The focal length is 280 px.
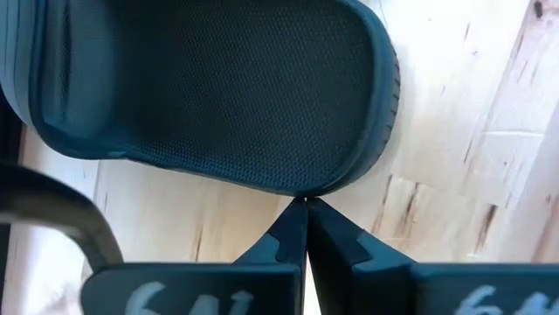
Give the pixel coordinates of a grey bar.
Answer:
(61, 210)

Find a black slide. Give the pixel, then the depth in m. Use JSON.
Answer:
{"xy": [218, 87], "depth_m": 0.128}

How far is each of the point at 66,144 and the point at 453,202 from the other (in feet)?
0.61

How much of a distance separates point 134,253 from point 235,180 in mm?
111

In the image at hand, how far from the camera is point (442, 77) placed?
11.3 cm

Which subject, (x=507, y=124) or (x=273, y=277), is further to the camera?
(x=507, y=124)

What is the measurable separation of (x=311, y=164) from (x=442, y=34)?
2.93 inches

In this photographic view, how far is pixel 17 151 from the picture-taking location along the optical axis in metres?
0.23

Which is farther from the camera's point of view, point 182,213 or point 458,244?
point 182,213

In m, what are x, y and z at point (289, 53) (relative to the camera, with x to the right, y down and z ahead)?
(0.003, -0.044, 0.116)

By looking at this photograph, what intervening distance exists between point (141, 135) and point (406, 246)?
5.37 inches

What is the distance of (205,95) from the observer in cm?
13.1

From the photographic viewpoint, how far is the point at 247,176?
121 mm

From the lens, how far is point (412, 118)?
11.8cm

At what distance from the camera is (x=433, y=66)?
11.4 cm

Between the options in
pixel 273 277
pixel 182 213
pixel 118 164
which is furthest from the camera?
pixel 118 164

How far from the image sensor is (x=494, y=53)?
10.6cm

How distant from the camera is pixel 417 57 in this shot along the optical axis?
0.12 meters

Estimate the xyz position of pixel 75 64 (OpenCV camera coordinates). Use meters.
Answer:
(-0.112, -0.052, 0.152)
